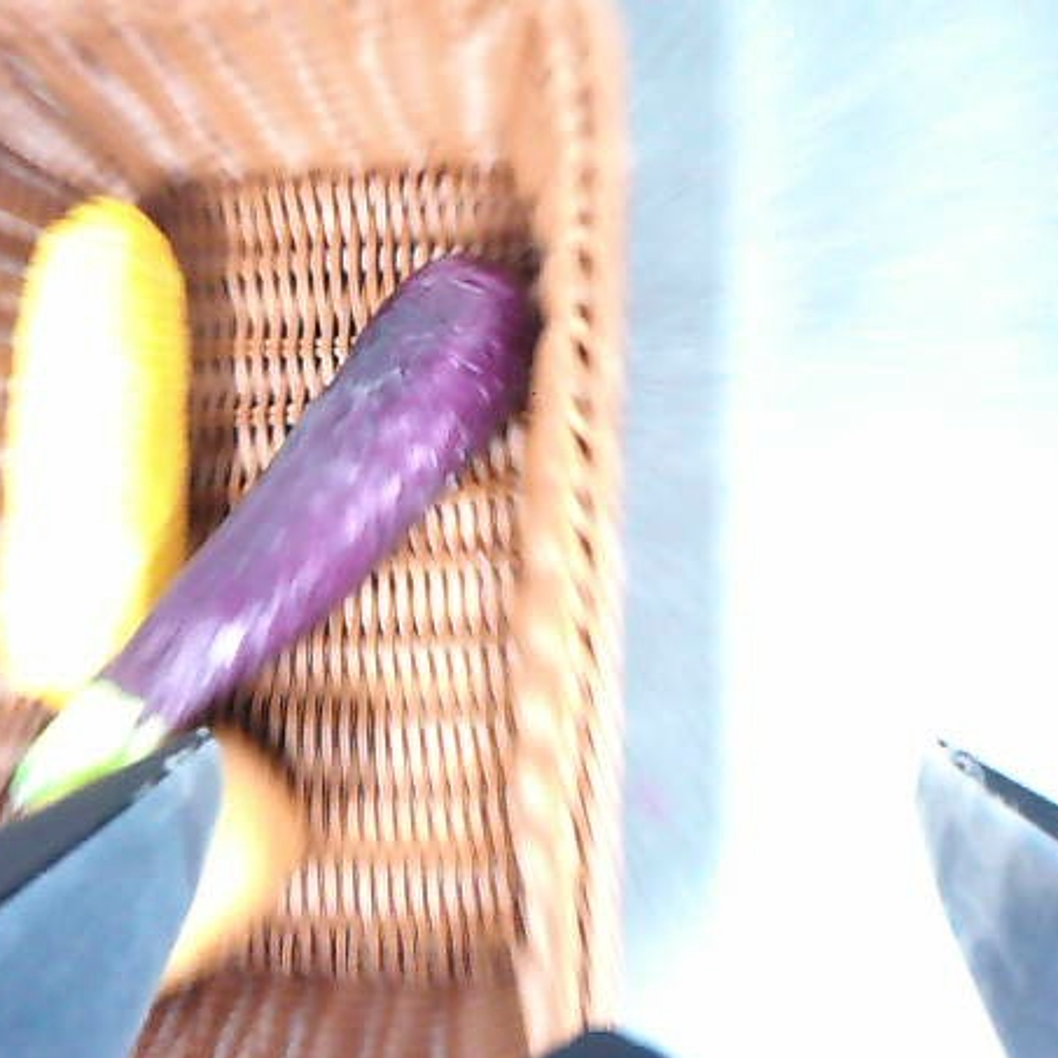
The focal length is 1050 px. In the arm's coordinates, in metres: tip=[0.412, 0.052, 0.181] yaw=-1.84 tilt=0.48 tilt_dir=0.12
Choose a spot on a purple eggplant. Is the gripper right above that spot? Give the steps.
Purple eggplant: pixel (349, 493)
Spot straight below the gripper: (693, 690)
Gap right in the picture ≈ -0.077 m
Gap up in the picture ≈ 0.047 m
Picture right, in the arm's axes = (cos(yaw), sin(yaw)) = (cos(-1.84), sin(-1.84)) = (-0.266, -0.964)
Picture up, in the arm's axes = (-sin(yaw), cos(yaw)) = (0.964, -0.266)
Move = gap right × picture right + gap up × picture up = -0.077 × (-0.266, -0.964) + 0.047 × (0.964, -0.266) = (0.066, 0.062) m
Target = tip + move = (0.412, 0.052) + (0.066, 0.062) = (0.478, 0.114) m
Distance to move = √(0.066² + 0.062²) = 0.091 m
Lined up (within 0.02 m)? 0.091 ≥ 0.02, so no
